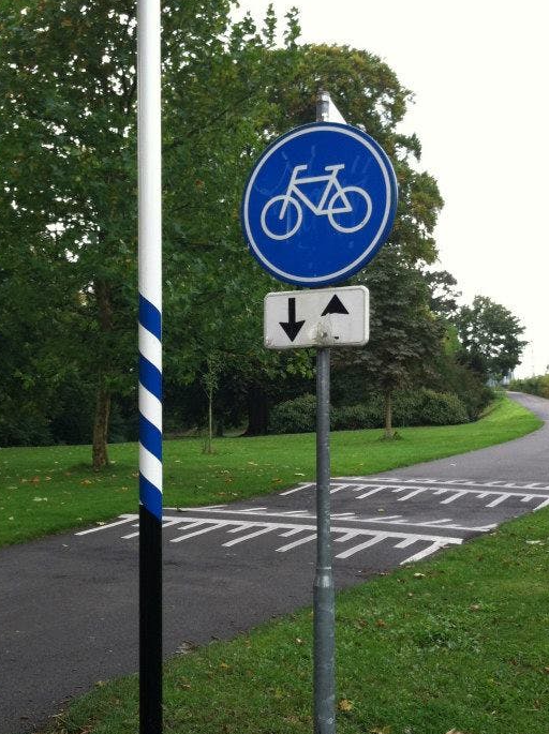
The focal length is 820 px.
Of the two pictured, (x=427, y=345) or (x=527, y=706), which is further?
(x=427, y=345)

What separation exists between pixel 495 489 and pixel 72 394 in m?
25.1

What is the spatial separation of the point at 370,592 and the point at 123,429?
35280 millimetres

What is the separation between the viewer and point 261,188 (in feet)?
11.7

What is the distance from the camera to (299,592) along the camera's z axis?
286 inches

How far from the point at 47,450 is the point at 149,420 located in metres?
22.4

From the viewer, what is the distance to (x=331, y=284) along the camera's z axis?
3458 mm

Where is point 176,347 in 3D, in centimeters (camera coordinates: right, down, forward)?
(-181, -36, 1491)

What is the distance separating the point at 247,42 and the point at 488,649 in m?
12.3

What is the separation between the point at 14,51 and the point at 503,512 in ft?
36.8

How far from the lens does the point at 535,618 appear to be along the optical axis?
625cm

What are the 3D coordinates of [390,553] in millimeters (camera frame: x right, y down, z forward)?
(1274, 2050, 9077)

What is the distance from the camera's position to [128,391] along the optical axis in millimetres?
13771

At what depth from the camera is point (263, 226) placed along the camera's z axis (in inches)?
140

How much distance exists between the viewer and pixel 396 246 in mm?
30924

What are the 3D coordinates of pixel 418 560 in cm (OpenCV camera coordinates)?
(150, 202, 862)

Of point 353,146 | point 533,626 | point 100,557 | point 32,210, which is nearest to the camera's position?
point 353,146

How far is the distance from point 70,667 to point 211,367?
13.8 m

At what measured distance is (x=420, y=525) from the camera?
35.8 ft

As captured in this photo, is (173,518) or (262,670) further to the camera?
(173,518)

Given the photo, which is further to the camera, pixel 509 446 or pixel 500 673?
pixel 509 446

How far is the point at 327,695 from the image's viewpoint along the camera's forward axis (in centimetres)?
345

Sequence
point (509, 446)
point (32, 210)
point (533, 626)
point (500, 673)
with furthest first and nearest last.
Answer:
point (509, 446)
point (32, 210)
point (533, 626)
point (500, 673)
